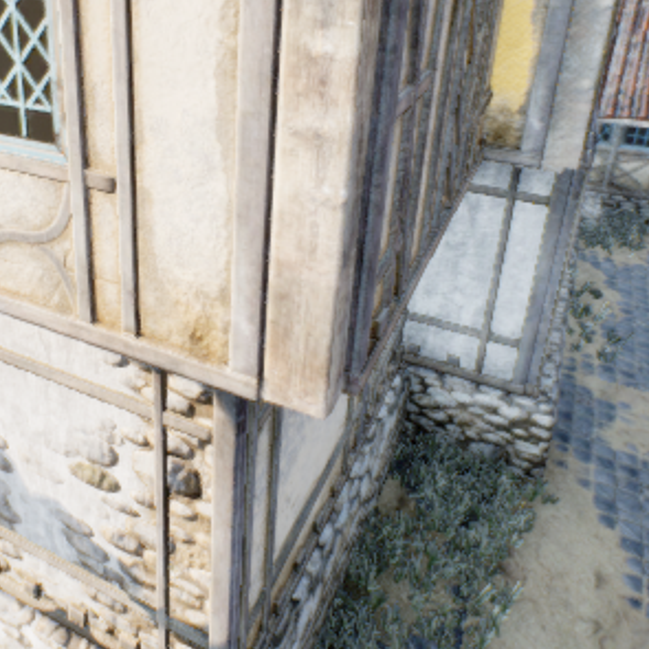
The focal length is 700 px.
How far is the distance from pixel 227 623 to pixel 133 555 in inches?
30.7

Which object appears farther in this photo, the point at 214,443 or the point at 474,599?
the point at 474,599

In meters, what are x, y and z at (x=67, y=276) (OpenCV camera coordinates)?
(-1.49, -0.27, 3.88)

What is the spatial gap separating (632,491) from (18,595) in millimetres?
7077

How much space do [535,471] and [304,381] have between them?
21.4 ft

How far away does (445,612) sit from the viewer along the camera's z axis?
7805mm

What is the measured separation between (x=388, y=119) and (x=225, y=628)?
143 inches

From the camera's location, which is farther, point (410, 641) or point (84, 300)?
point (410, 641)

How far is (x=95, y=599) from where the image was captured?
5.64 m

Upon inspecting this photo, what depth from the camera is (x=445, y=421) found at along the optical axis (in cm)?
962

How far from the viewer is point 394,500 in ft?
29.5

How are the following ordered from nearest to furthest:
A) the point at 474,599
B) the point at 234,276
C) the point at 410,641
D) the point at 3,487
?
the point at 234,276 < the point at 3,487 < the point at 410,641 < the point at 474,599

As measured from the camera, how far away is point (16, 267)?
157 inches

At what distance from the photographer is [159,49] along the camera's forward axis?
3003 millimetres

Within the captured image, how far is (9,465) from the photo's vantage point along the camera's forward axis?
208 inches

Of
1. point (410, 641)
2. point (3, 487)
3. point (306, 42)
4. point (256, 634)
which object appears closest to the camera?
point (306, 42)

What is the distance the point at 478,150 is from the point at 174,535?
4312 mm

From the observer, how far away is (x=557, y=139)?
7200 millimetres

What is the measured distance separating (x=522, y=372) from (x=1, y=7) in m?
7.39

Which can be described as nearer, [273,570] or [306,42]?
[306,42]

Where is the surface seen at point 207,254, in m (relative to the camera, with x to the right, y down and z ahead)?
(-0.59, -0.36, 3.47)

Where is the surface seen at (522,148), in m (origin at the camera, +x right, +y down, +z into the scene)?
(1.87, -1.77, 7.21)

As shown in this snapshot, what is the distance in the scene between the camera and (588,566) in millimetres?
8635
